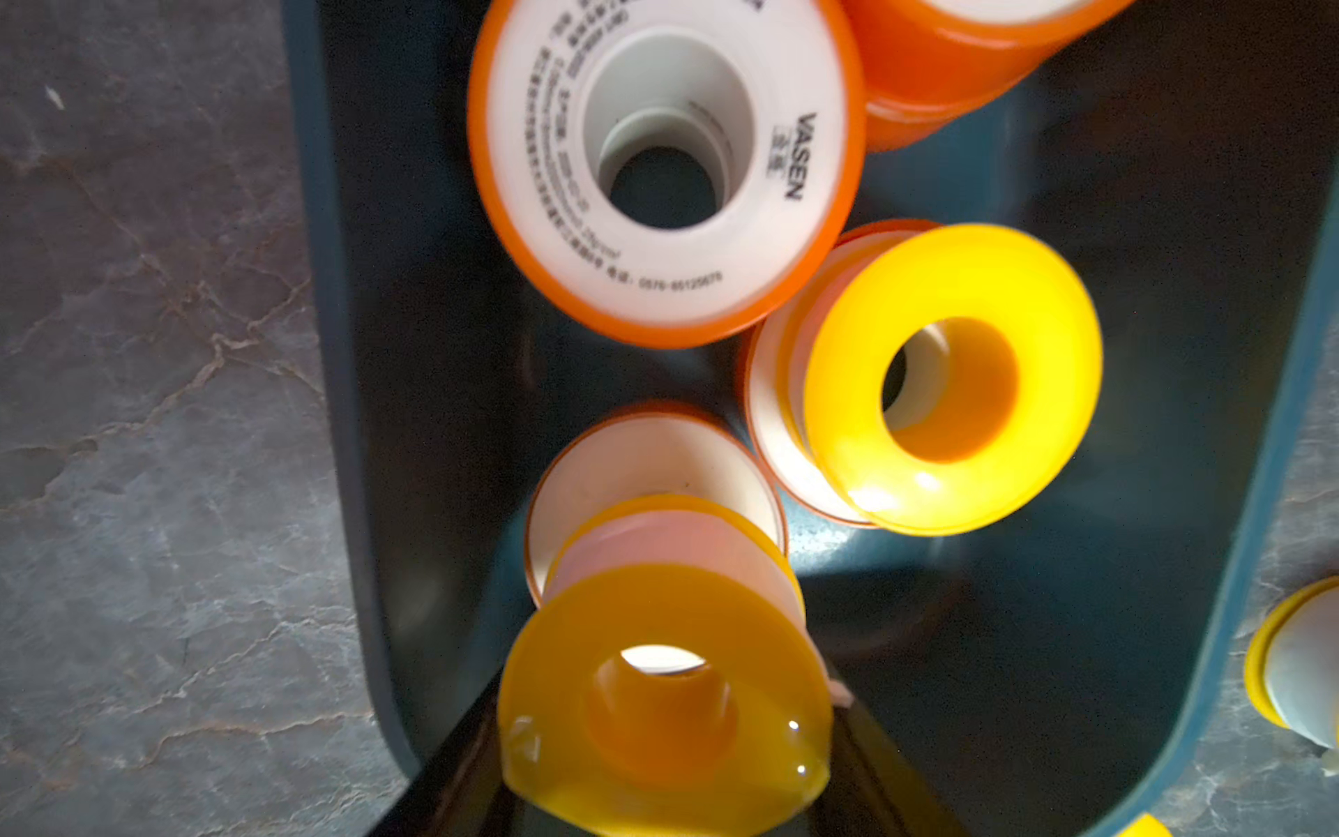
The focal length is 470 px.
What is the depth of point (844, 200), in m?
0.085
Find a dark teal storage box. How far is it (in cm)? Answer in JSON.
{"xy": [1025, 643], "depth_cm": 12.4}
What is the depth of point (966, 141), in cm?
12.8
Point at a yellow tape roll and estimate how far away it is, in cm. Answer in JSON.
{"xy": [932, 478], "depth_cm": 9.6}
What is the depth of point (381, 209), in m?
0.086
